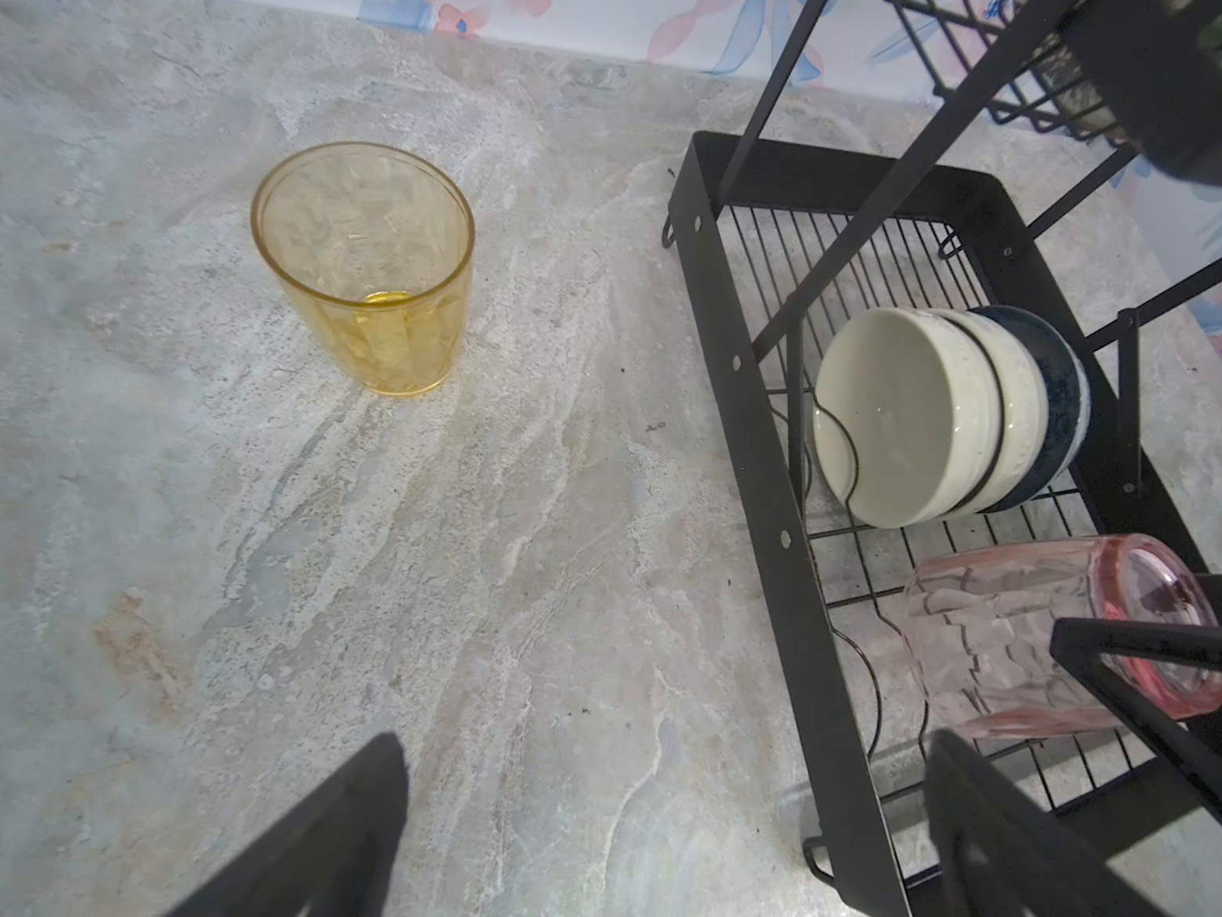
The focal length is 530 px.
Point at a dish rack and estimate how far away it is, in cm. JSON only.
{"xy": [812, 233], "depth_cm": 44.4}
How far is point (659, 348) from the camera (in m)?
0.35
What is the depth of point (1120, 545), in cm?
20.8
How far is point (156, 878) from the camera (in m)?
0.20
